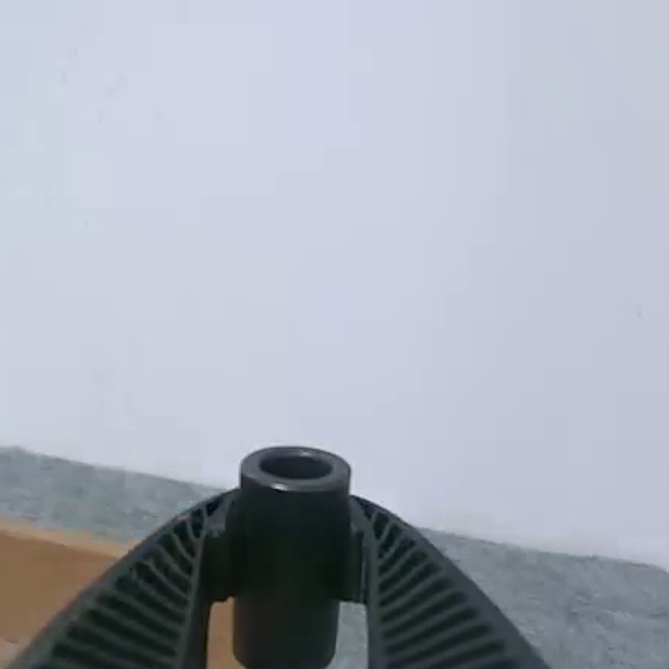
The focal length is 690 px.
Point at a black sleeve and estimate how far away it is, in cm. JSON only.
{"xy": [289, 552], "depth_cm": 11.2}
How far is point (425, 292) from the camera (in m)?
0.313
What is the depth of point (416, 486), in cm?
33.4
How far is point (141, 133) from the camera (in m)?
0.310
